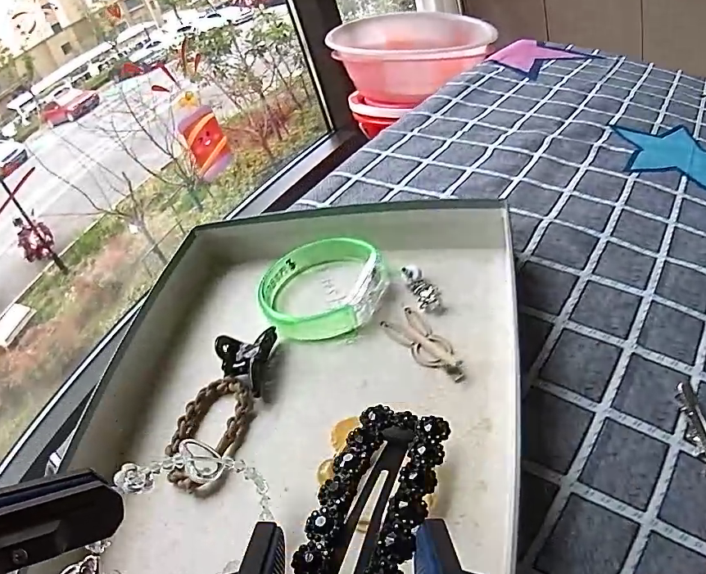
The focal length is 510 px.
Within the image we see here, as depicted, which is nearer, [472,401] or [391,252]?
[472,401]

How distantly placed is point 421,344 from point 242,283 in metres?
0.137

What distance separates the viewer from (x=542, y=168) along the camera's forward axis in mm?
369

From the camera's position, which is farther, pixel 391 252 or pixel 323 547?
pixel 391 252

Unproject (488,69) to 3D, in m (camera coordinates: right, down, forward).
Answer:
(0.160, -0.273, 0.561)

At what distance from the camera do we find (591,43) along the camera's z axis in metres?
1.264

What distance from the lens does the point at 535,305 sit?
265 millimetres

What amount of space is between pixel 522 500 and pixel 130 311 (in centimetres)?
99.6

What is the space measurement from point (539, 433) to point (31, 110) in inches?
36.67

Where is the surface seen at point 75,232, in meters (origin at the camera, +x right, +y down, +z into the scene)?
(-0.526, -0.133, 0.870)

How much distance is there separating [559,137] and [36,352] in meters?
0.935

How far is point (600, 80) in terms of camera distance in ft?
1.648

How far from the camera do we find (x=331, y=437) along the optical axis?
22.0cm

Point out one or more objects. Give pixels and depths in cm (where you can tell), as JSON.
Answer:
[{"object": "black beaded hair clip", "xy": [368, 524], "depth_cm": 11.9}, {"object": "chain", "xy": [196, 467]}, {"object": "tray", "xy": [504, 310]}]

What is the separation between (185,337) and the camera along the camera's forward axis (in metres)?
0.306

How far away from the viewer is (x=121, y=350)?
0.866ft

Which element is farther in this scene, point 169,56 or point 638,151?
point 169,56

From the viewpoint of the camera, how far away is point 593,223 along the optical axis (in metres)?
0.308
